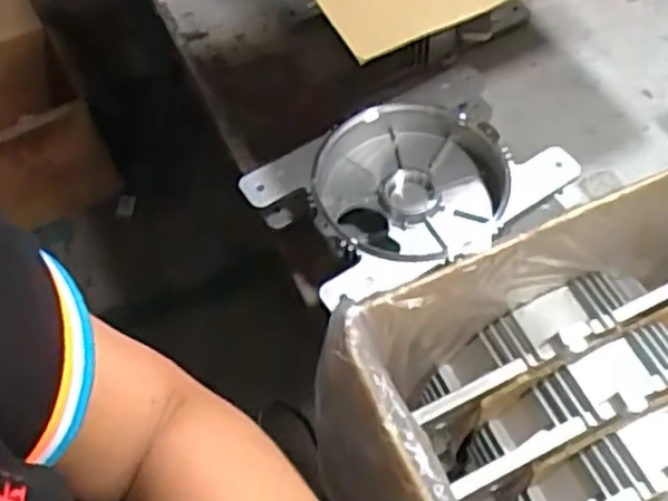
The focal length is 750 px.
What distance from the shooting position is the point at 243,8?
94.4 cm

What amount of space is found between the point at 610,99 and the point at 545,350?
496 millimetres

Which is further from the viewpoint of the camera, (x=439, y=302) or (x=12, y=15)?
(x=12, y=15)

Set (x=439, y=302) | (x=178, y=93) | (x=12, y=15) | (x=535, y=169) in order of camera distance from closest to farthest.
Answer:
(x=439, y=302)
(x=535, y=169)
(x=12, y=15)
(x=178, y=93)

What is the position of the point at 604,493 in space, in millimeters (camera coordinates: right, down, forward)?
(156, 139, 430)

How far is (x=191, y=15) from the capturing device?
3.152ft

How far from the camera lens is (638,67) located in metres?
0.88

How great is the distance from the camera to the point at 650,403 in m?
0.46

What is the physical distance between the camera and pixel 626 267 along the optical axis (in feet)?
1.72

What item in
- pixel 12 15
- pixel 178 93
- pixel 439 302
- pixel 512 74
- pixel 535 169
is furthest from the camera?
pixel 178 93

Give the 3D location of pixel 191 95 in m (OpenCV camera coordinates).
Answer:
(-0.331, -0.366, 1.775)

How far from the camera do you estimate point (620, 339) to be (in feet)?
1.57

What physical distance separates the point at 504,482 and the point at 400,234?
0.999 ft

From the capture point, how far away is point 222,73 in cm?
87.7

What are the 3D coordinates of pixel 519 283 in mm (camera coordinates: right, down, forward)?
(117, 21, 466)

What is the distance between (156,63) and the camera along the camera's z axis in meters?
1.77

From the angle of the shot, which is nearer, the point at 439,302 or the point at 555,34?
the point at 439,302

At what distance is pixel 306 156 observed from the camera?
0.72 meters

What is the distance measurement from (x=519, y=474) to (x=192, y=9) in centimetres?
73.3

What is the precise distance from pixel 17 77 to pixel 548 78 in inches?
42.53

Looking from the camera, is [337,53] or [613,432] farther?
[337,53]

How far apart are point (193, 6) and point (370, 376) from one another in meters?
0.71

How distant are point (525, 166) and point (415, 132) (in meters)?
0.13
